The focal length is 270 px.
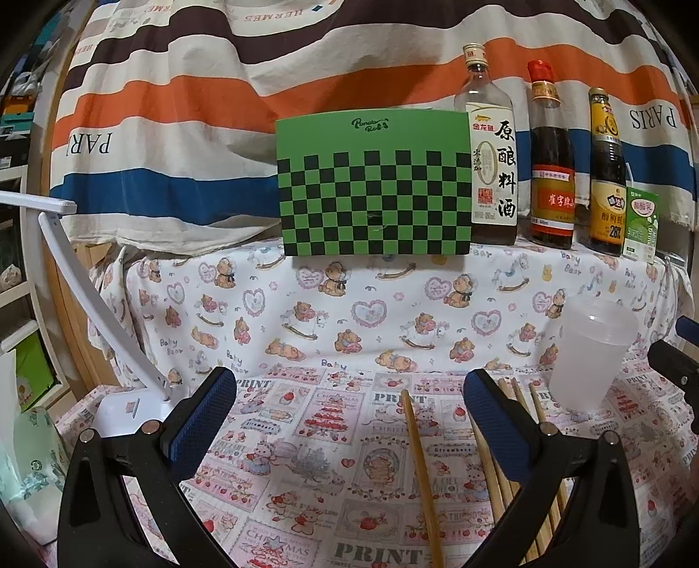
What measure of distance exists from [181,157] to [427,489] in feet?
1.383

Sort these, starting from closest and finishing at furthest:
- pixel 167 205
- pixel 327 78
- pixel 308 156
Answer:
pixel 308 156, pixel 327 78, pixel 167 205

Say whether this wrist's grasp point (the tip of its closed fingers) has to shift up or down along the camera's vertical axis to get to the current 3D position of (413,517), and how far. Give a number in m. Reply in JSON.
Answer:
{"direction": "down", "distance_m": 0.117}

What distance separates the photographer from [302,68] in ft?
0.749

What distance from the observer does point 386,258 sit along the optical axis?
0.844 feet

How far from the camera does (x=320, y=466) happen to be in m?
0.179

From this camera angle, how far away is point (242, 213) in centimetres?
30.9

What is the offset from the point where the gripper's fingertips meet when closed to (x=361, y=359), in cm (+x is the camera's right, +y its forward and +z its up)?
(1.6, 17.1, -4.3)

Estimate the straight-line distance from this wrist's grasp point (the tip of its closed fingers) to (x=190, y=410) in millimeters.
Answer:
78

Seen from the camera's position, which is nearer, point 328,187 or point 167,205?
point 328,187

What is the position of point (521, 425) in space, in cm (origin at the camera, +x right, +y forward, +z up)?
(5.4, 6.3, -4.1)

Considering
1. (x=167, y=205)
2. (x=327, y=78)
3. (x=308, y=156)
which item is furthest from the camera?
(x=167, y=205)

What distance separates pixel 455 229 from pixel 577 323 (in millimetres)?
152

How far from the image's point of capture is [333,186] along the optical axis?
21.9 centimetres

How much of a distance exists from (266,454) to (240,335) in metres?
0.157

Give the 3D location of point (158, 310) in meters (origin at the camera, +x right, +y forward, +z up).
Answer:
(-0.276, 0.319, -0.028)

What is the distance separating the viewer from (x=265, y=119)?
261mm

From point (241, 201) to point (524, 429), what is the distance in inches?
13.27

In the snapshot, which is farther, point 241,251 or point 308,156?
point 241,251

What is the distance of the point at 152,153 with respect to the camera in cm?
24.1

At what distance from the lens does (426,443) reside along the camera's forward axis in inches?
7.68

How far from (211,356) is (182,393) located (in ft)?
0.336

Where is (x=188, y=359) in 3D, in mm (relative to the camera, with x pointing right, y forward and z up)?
(-242, 347, -103)

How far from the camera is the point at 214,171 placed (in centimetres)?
26.7

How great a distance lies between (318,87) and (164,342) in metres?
0.398

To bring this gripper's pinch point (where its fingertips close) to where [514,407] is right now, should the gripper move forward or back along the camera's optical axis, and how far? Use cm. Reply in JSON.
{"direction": "back", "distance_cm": 5.9}

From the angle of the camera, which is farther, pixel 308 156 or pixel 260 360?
pixel 260 360
